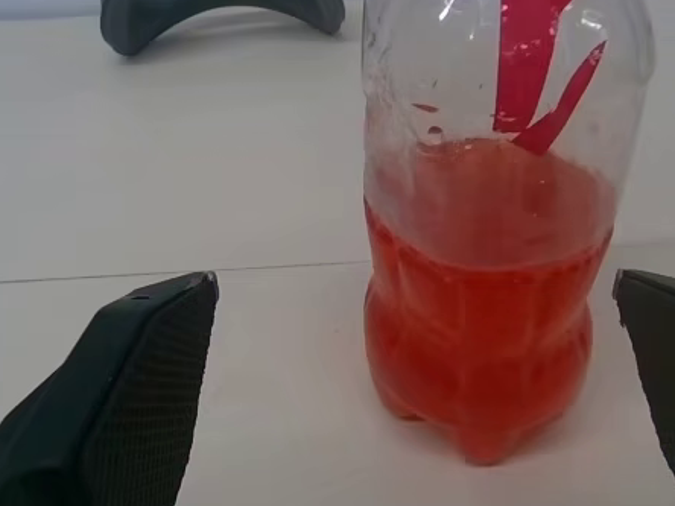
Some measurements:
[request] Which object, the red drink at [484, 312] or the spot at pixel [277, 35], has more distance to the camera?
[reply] The spot at pixel [277, 35].
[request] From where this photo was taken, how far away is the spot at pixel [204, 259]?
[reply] Approx. 25.6 centimetres.
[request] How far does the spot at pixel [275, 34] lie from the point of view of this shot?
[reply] Approx. 47.4 centimetres.
